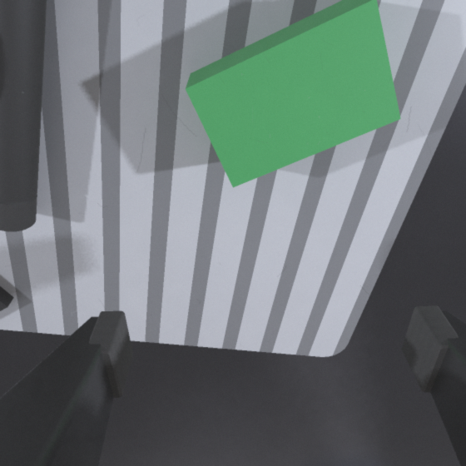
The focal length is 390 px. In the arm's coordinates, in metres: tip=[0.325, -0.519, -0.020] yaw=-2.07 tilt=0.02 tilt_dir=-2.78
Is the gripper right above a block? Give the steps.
Block: at (297, 91)
Spot straight below the gripper: (250, 203)
Offset right in the image ≈ 0.012 m
Offset up in the image ≈ 0.052 m
Image right, in the arm's axes = (cos(yaw), sin(yaw)) = (cos(-2.07), sin(-2.07)) = (-0.479, -0.878)
Image up, in the arm's axes = (-sin(yaw), cos(yaw)) = (0.878, -0.479)
Move = offset right × image right + offset up × image up = 0.012 × (-0.479, -0.878) + 0.052 × (0.878, -0.479) = (0.040, -0.035) m
New position = tip + move = (0.325, -0.519) + (0.040, -0.035) = (0.365, -0.554) m
Length of the move = √(0.040² + (-0.035)²) = 0.053 m
Lined up (within 0.02 m)? 0.053 ≥ 0.02, so no
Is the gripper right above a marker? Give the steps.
Marker: at (20, 109)
Spot straight below the gripper: (250, 203)
Offset right in the image ≈ -0.078 m
Offset up in the image ≈ 0.045 m
Image right, in the arm's axes = (cos(yaw), sin(yaw)) = (cos(-2.07), sin(-2.07)) = (-0.479, -0.878)
Image up, in the arm's axes = (-sin(yaw), cos(yaw)) = (0.878, -0.479)
Move = offset right × image right + offset up × image up = -0.078 × (-0.479, -0.878) + 0.045 × (0.878, -0.479) = (0.077, 0.047) m
New position = tip + move = (0.325, -0.519) + (0.077, 0.047) = (0.402, -0.472) m
Length of the move = √(0.077² + 0.047²) = 0.090 m
Lined up (within 0.02 m)? 0.090 ≥ 0.02, so no
